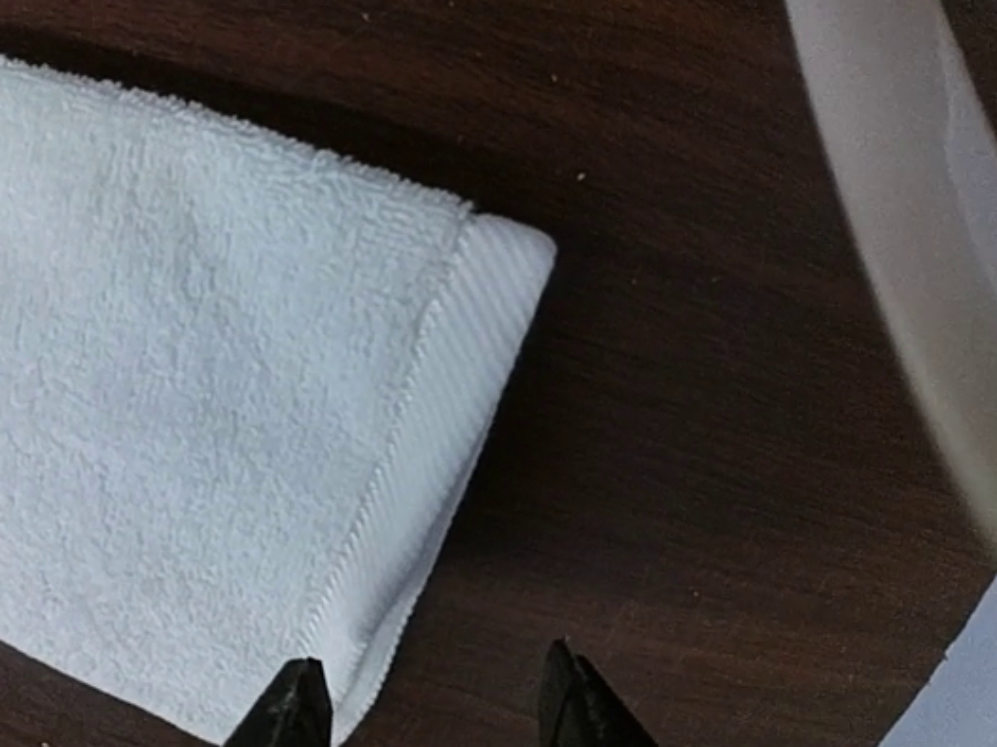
(1) how to center the jaws on the towel seen at 161,367? left or right, up or down, how much
Report lengths in meters. Reply in plain English.
Solution: Translate 0.046 meters to the left and 0.043 meters up.
(2) Would the towel seen at 161,367 remain out ahead of the end effector after it moves 0.01 meters forward?
Solution: Yep
